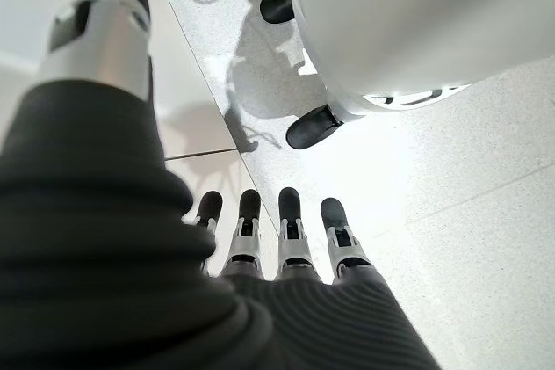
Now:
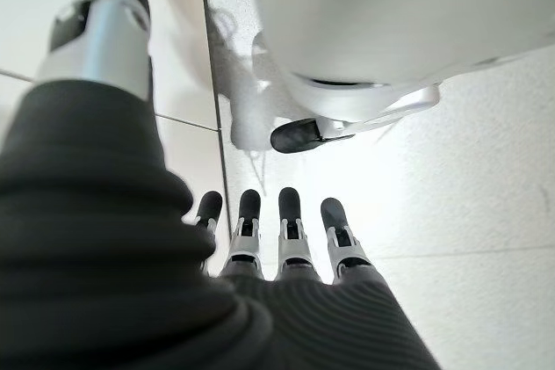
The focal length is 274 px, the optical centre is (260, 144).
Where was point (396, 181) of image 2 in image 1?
[419, 139]
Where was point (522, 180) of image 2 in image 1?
[534, 100]
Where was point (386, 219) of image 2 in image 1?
[422, 178]
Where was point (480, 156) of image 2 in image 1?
[489, 91]
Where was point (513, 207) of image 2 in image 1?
[533, 128]
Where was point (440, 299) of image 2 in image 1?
[495, 235]
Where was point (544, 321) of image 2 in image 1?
out of view
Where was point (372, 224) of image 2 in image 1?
[410, 187]
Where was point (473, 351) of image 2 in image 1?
[541, 272]
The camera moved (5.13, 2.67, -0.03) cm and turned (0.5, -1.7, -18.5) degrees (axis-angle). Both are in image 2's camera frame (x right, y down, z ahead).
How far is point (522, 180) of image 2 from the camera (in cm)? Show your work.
Match in image 1: (534, 100)
Lens distortion: too large to triangulate
Estimated depth ≈ 53.6 cm
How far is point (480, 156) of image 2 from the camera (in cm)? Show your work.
Match in image 1: (489, 91)
Lens distortion: too large to triangulate
Estimated depth ≈ 54.4 cm
